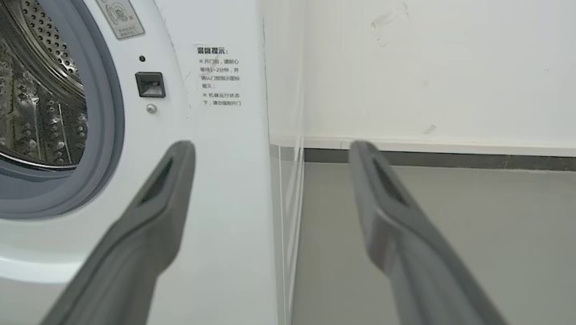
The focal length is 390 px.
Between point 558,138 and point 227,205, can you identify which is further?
point 558,138

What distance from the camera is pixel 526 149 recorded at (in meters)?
0.948

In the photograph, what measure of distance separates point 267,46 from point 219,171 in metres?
0.117

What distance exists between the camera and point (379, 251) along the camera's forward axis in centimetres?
9.2

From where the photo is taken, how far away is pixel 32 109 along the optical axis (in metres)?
0.694

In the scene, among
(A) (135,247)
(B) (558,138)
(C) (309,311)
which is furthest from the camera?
(B) (558,138)

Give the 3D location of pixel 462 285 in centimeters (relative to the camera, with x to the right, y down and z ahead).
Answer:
(3.2, 2.2, 7.4)

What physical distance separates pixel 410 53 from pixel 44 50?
771 millimetres

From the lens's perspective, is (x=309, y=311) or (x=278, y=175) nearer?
(x=278, y=175)

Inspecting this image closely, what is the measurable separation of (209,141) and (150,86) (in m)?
0.069

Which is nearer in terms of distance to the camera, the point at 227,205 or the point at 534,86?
the point at 227,205

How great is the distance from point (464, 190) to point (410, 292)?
0.946m

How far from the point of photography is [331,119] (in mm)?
990

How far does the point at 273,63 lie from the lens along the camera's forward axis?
31.2 centimetres

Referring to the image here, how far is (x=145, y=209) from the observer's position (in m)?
0.085

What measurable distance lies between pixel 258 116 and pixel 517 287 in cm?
65.3

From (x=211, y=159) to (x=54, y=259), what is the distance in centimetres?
28.2

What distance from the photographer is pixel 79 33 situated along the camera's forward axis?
0.970ft

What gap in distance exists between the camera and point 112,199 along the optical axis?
0.403m

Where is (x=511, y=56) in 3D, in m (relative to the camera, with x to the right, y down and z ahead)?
(0.480, -0.227, 0.844)

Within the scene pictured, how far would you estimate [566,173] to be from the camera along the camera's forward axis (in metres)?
0.977

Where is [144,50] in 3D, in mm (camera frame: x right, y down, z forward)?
(-115, -90, 302)

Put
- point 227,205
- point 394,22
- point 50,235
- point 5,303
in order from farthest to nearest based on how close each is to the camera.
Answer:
point 394,22
point 5,303
point 50,235
point 227,205
